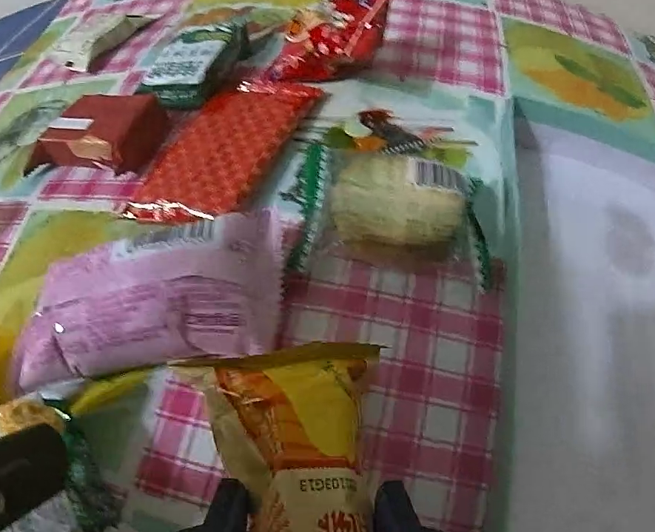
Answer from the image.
Say the depth of the spot at pixel (391, 448). Report lengths in mm. A rough figure will do. 143
hey which is further back, the spot at pixel (449, 419) or the spot at pixel (343, 87) spot at pixel (343, 87)
Depth of the spot at pixel (89, 515) from the viewer? Report lengths in mm. A rough figure will do. 109
Report the point-to-point distance between the spot at pixel (18, 316) and the spot at pixel (111, 245). Report lengths in mm. A rough figure will do. 76
If you measured from the camera, would the spot at pixel (18, 316) or the spot at pixel (111, 245) be closer? spot at pixel (111, 245)
how far is the spot at pixel (449, 419) from the spot at pixel (89, 515) in real life
Report lengths in mm. A rough figure will do. 124
